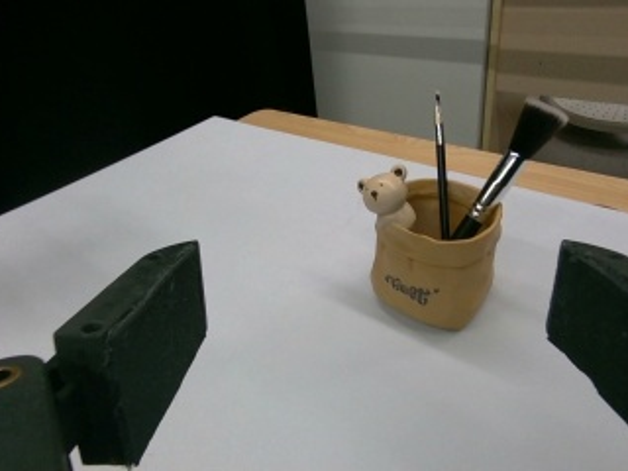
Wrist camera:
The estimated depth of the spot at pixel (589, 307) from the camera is 0.08 meters.
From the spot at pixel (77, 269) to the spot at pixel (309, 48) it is 1.51 meters.
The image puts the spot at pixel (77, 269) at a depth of 0.40 meters.
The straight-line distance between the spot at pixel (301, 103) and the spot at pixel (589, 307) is 1.77 meters.
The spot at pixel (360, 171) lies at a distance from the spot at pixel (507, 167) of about 0.24 meters.
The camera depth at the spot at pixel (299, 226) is 0.41 meters.
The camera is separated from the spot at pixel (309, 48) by 1.69 meters.
